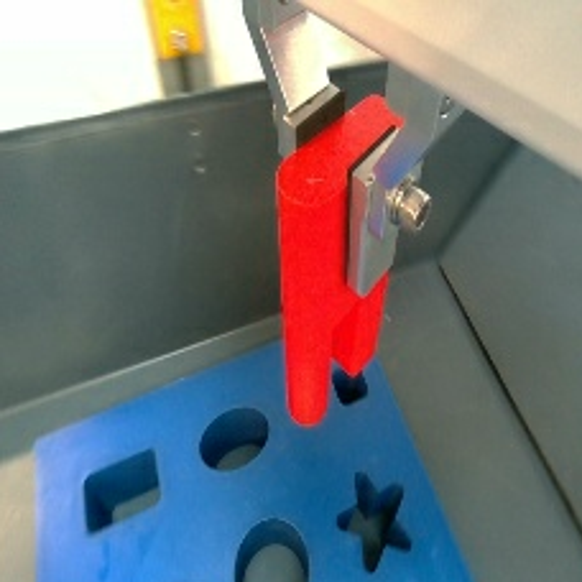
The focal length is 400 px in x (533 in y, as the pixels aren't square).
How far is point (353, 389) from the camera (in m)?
0.30
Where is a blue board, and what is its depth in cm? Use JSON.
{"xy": [108, 580], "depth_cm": 21.7}
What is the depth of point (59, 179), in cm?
24.5
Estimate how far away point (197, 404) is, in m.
0.27
